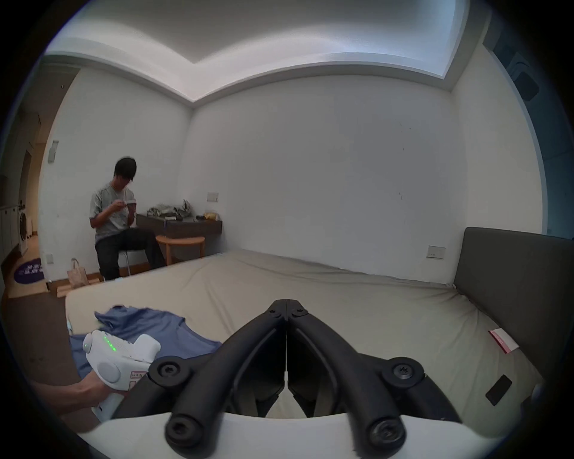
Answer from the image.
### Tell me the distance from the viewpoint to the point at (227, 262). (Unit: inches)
45.3in

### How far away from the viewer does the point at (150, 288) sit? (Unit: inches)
23.4in

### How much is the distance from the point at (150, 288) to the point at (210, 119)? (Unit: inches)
81.9in

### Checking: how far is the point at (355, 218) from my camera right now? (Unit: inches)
48.4in

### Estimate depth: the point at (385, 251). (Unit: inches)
45.6in

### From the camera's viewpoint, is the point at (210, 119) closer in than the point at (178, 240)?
no

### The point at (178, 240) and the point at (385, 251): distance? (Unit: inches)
63.7in

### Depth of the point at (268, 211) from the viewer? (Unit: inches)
58.8in

